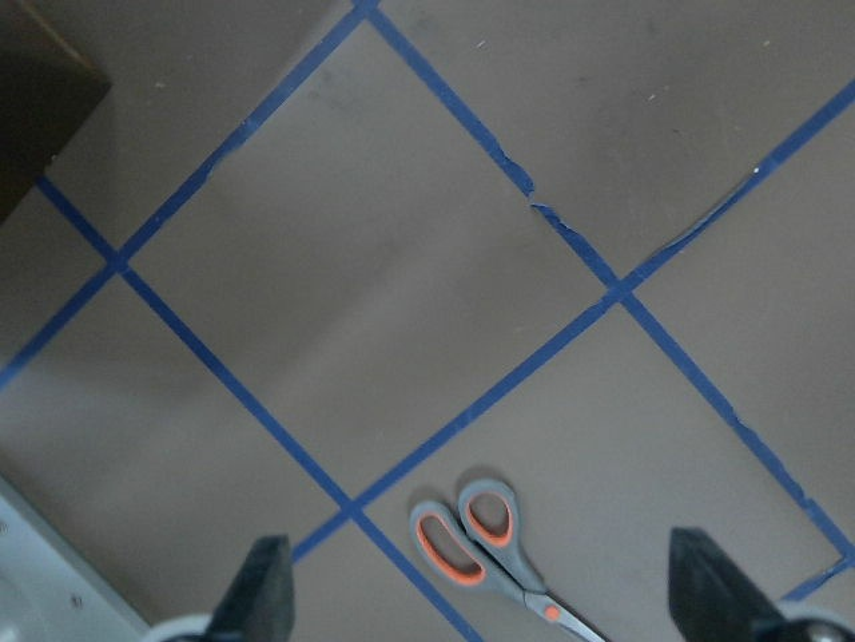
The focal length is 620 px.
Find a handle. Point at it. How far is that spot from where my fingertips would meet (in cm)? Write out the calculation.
Where the fingertips would meet: pixel (476, 546), depth ≈ 16.0 cm
Handle: pixel (500, 542), depth ≈ 42.4 cm
Forward = object depth - fingertip depth = 42.4 - 16.0 = 26.4 cm
Right of the fingertips ≈ 3.6 cm
Down from the fingertips ≈ 9.2 cm
Distance = sqrt(forward^2 + right^2 + down^2) = sqrt(26.4^2 + 3.6^2 + 9.2^2) = 28.2 cm
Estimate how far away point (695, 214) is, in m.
0.383
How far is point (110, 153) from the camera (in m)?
0.414
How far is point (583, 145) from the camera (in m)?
0.383
